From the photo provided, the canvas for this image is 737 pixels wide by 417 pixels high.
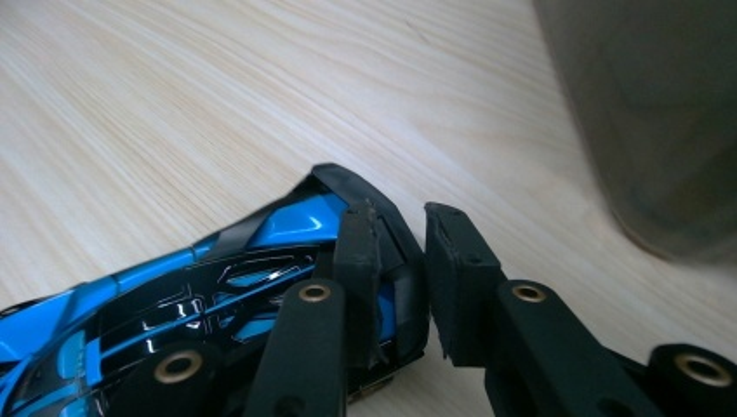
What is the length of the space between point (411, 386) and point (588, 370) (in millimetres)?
82

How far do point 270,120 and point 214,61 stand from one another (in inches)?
2.27

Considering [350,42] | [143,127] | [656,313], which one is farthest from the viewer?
[350,42]

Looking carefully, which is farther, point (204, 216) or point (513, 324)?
point (204, 216)

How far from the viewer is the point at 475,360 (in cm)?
7.8

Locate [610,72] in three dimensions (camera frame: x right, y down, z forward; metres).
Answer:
(0.120, -0.067, 0.185)

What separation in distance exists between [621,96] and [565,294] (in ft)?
0.349

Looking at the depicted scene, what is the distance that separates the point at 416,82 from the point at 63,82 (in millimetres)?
192

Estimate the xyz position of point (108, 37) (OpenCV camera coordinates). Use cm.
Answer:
(-15.4, -10.2, 22.3)

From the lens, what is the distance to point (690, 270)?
0.136 metres

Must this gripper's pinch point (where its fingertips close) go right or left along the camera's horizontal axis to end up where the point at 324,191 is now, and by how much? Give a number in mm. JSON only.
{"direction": "left", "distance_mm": 24}

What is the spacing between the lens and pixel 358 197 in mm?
126

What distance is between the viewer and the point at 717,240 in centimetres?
14.1

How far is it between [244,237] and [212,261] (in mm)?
12

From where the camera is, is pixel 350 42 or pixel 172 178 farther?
pixel 350 42

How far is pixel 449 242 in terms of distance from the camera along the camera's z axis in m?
0.083

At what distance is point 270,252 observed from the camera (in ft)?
0.361

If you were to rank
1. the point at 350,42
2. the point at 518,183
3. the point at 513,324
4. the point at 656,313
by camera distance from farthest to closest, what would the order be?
the point at 350,42 → the point at 518,183 → the point at 656,313 → the point at 513,324

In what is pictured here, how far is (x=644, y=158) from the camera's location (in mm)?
160

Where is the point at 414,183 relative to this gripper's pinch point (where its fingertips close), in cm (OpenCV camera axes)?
(1.1, -1.7, 4.8)

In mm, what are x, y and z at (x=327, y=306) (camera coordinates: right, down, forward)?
(-7, 17, 65)

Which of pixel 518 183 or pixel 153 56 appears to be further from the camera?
pixel 153 56

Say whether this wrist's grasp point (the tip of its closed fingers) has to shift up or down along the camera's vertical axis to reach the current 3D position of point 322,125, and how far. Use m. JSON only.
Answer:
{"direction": "up", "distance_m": 0.046}

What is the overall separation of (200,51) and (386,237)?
173 millimetres

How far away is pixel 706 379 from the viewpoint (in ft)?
0.172

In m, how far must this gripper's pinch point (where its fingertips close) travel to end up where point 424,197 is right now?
0.048

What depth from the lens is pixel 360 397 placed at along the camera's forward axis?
12.1 cm
